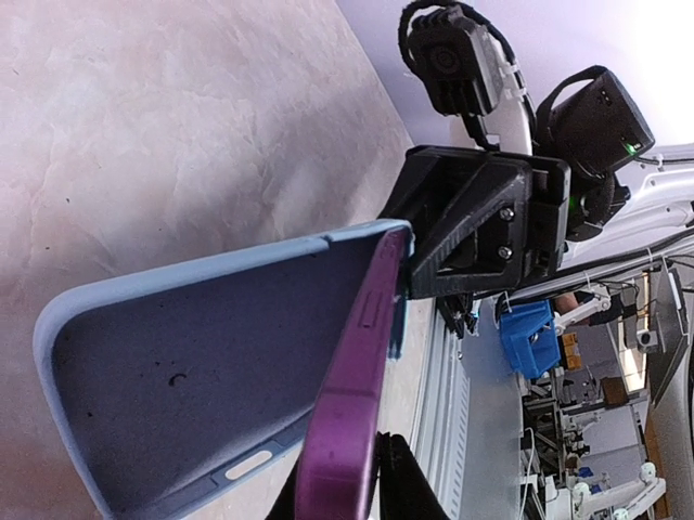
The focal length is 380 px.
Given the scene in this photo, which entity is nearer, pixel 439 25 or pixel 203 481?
pixel 203 481

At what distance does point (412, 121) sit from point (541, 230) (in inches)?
17.92

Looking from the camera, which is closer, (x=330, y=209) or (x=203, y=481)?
(x=203, y=481)

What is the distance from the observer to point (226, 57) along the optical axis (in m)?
0.20

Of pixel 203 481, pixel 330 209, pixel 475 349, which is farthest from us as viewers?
pixel 475 349

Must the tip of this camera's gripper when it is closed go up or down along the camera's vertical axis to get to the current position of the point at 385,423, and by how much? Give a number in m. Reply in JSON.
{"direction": "down", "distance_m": 0.061}

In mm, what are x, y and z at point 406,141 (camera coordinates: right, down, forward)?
(80, -166, 511)

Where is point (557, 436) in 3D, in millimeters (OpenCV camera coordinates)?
(1854, 1552, 2795)

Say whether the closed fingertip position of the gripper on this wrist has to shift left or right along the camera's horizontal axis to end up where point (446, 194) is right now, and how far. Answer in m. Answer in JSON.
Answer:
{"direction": "right", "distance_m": 0.053}

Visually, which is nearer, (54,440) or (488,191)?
(54,440)

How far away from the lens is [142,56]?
0.15m

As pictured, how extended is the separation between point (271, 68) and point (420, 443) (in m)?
0.31

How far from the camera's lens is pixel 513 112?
0.18 metres

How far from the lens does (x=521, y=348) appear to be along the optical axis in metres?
0.72

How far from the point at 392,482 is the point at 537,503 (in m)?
0.83

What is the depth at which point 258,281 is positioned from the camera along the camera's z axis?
0.12 metres

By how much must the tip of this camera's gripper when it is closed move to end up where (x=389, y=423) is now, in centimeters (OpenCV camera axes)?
(2.8, 6.4, 15.9)

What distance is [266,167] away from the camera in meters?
0.21

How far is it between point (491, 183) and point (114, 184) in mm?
162

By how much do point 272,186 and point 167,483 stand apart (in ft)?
0.54

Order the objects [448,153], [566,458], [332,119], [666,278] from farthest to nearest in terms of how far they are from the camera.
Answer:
[566,458] > [666,278] > [332,119] > [448,153]

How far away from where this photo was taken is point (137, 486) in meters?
0.08

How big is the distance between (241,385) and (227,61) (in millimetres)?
190

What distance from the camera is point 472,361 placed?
478 millimetres

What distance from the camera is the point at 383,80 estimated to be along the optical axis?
1.823ft

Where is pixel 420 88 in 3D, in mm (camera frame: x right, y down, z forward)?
(114, -273, 558)

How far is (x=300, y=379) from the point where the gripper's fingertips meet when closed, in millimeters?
44
